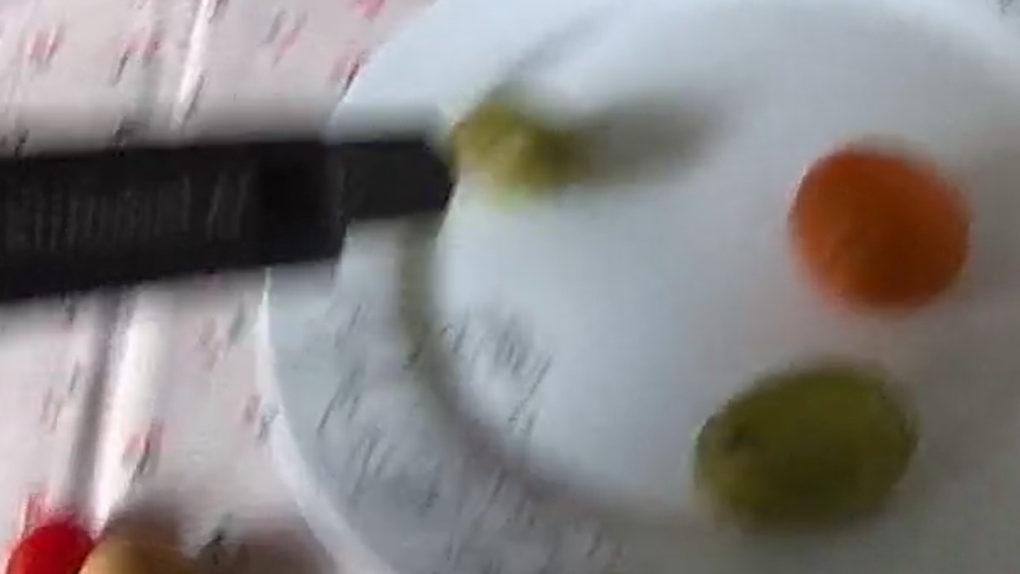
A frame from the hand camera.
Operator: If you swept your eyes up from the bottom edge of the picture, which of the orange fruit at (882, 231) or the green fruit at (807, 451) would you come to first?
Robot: The green fruit
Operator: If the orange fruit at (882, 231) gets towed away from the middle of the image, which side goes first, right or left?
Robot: Right
